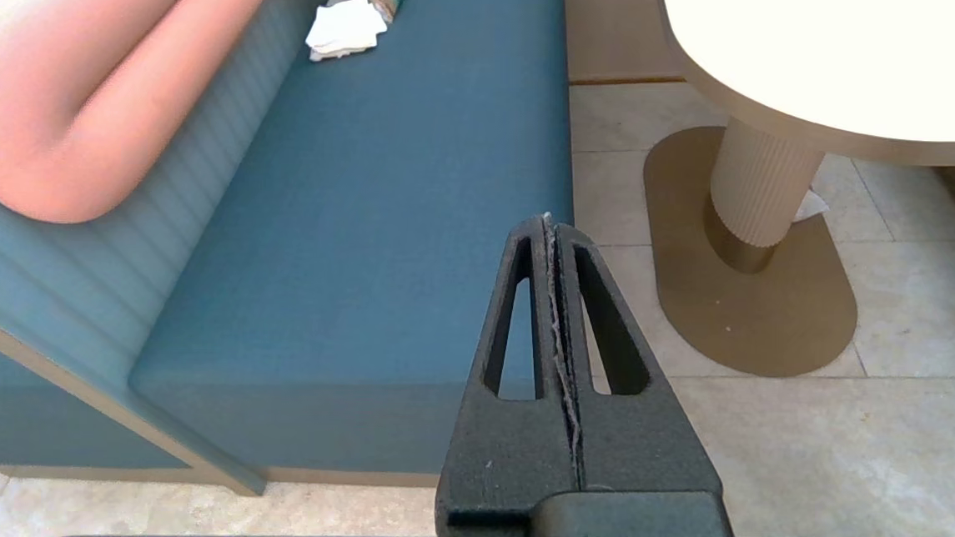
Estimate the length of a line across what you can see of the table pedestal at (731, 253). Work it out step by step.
True size ≈ 38.5 cm
Endpoints: (655, 270), (828, 233)
Apparent size = sqrt((828 - 655)^2 + (270 - 233)^2) = 177 px
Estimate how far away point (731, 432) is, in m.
0.906
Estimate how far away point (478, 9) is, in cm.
100.7
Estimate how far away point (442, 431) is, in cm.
65.2
